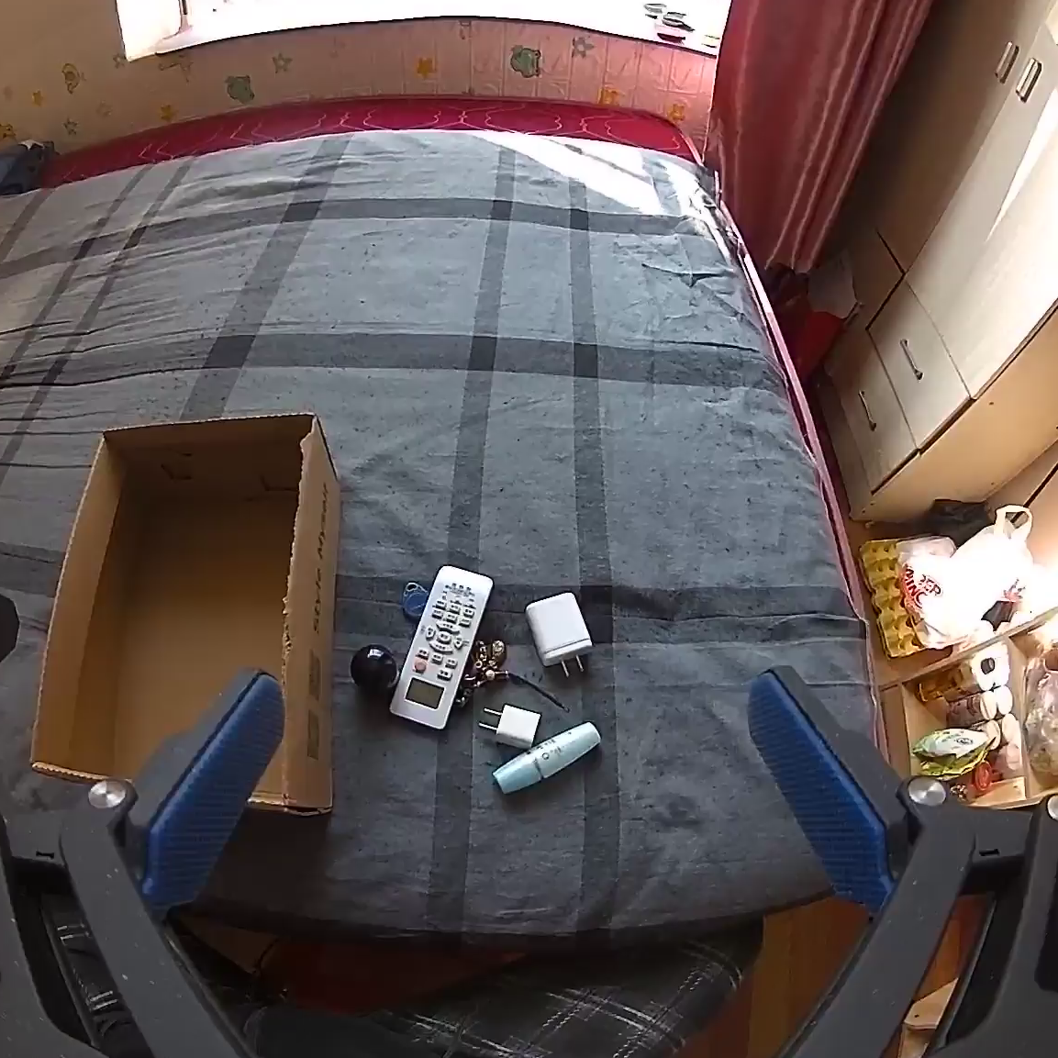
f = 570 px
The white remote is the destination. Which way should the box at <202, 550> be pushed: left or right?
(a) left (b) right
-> b
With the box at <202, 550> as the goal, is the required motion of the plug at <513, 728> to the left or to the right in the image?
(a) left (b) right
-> a
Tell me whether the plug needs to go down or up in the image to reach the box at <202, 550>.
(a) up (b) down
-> a
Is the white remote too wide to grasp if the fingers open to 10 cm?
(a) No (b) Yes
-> a
